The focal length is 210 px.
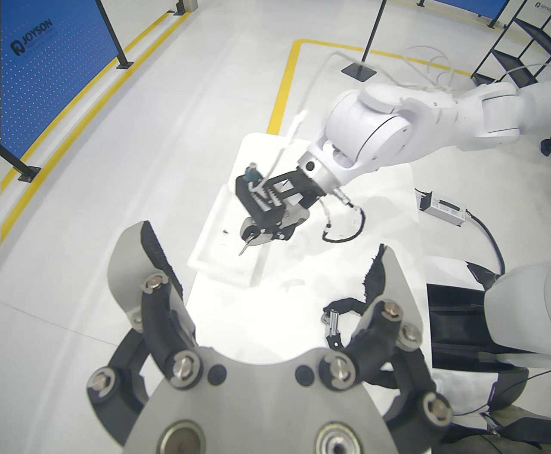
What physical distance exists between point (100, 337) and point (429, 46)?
4435mm

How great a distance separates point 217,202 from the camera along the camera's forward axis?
0.56 meters

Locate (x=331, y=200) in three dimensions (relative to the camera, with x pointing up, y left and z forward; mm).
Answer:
(93, -209, 634)

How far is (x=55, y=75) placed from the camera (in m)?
1.45

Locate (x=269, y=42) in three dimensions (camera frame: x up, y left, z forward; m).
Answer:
(2.216, -0.072, 2.323)

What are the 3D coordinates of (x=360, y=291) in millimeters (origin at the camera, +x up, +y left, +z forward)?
(-156, -248, 521)

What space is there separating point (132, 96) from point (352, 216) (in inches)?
90.87

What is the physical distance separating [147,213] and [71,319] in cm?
70.6

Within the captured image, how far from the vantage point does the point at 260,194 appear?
23.2 cm

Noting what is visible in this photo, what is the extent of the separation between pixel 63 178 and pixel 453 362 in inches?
96.99

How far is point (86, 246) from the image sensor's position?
1.22m

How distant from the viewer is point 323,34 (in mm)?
2436

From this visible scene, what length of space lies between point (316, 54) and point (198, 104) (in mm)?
1499

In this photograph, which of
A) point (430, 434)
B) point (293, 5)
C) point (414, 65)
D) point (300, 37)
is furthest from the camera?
point (293, 5)

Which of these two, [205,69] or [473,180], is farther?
[205,69]

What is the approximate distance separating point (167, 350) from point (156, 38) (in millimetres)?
3585

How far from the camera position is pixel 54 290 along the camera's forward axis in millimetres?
1098

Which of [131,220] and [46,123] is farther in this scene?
[46,123]

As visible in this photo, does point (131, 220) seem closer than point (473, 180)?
Yes

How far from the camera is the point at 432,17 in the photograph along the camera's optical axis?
9.459 feet

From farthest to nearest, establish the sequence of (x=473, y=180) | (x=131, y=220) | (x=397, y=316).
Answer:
(x=473, y=180), (x=131, y=220), (x=397, y=316)

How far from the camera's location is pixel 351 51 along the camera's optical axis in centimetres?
226.6

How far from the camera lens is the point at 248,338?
47.0 cm
